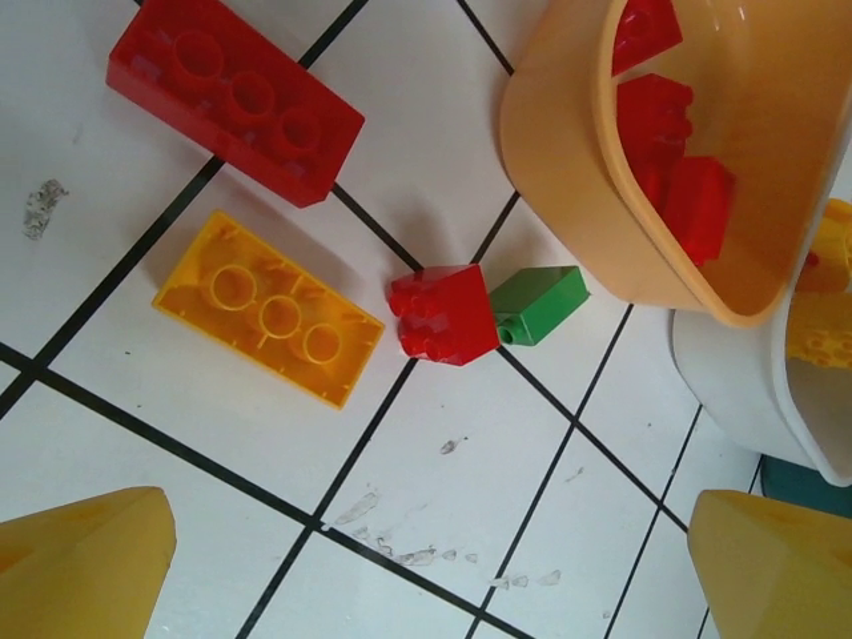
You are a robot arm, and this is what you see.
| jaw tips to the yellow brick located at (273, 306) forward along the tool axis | 7 cm |
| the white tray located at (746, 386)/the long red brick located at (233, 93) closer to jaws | The long red brick |
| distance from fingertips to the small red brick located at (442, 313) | 9 cm |
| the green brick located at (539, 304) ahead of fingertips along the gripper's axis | 12 cm |
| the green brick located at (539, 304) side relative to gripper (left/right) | Right |
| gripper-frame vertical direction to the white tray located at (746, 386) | Down |
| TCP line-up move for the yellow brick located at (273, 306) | 5 cm to the left, 1 cm up |
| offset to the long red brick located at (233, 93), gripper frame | 6 cm to the left, 6 cm up, 9 cm forward |
